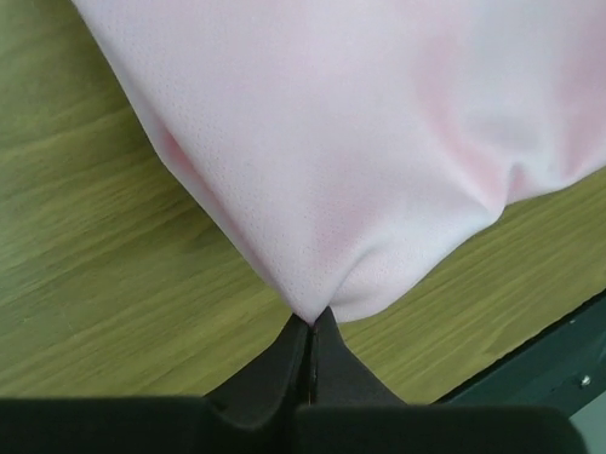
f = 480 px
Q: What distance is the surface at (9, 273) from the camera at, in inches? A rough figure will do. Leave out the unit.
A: 6
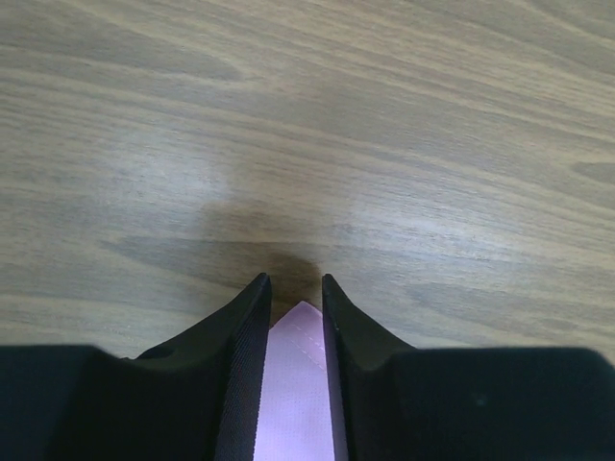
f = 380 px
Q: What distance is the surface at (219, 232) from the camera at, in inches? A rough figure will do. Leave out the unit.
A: 6
